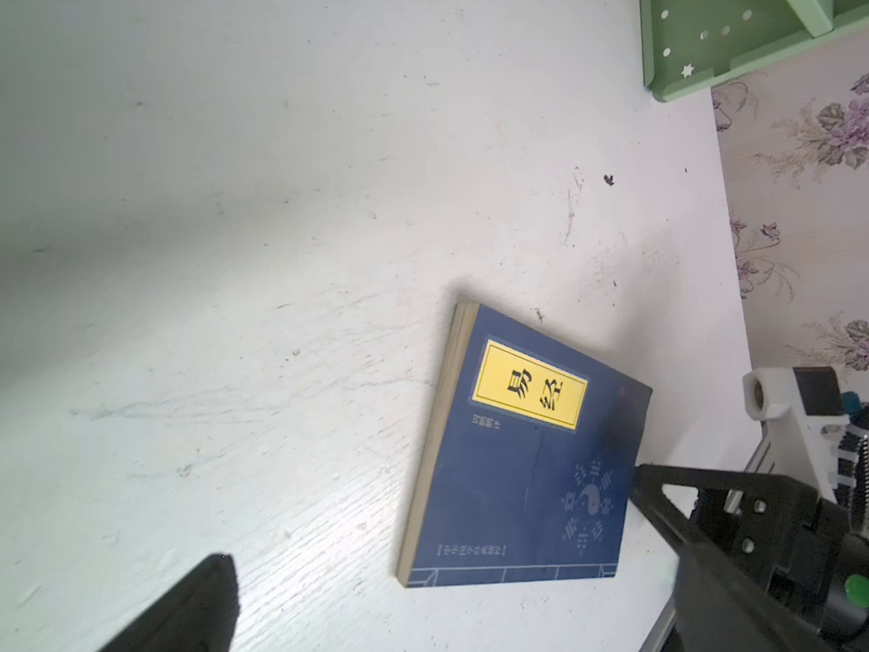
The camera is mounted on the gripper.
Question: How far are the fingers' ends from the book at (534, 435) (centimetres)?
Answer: 17.4

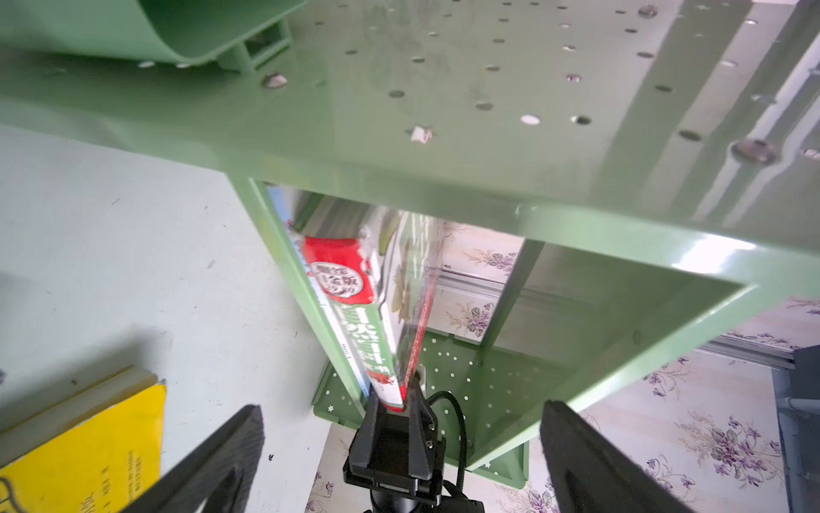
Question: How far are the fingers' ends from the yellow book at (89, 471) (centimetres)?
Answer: 20.0

